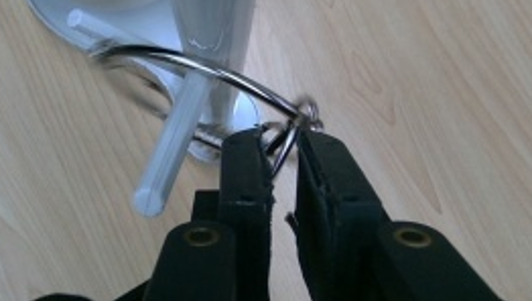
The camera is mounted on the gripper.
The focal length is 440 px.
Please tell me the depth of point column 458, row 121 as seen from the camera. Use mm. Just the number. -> 331
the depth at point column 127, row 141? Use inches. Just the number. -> 12.0
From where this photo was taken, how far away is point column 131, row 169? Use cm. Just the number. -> 30.3
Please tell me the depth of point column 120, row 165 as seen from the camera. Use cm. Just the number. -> 30.2
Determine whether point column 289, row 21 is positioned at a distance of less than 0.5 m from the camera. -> Yes
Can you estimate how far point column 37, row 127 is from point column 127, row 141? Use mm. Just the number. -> 63
